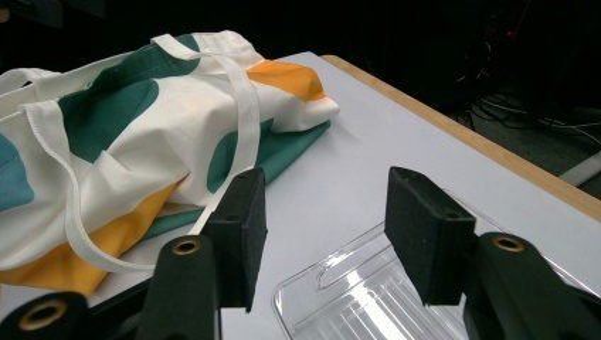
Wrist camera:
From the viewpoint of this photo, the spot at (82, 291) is 250 millimetres away.
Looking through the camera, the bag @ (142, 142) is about 257 millimetres away.
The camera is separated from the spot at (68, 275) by 252 millimetres.
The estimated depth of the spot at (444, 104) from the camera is 1616 millimetres.
